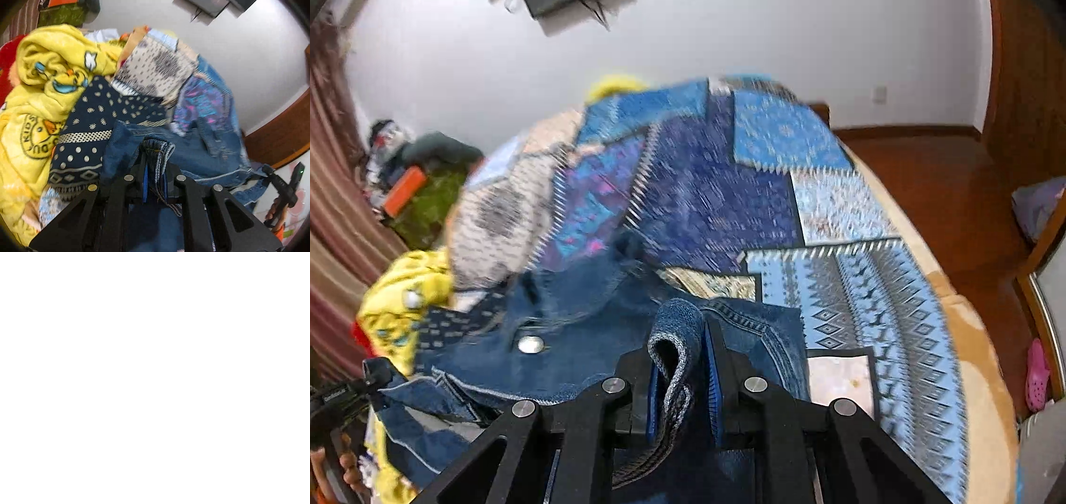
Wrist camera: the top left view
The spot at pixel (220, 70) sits 114.1 centimeters from the camera.
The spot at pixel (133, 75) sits 30.7 centimeters from the camera.
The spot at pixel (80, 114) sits 16.8 centimeters from the camera.
